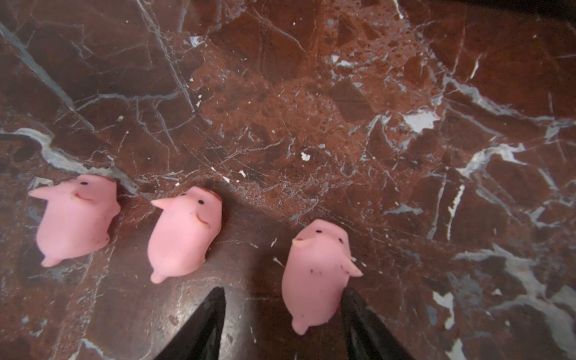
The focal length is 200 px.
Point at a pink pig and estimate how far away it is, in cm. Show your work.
Location: (82, 208)
Edges: (70, 181), (84, 254)
Apparent size = √((84 - 70)² + (254 - 181)²) = 74 px
Actual size ≈ 4.0 cm
Distance = focal length · actual size / apparent size = 200 · 4.0 / 74 = 10.8 cm
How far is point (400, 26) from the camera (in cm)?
14.8
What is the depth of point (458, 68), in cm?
13.8
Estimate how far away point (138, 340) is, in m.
0.117
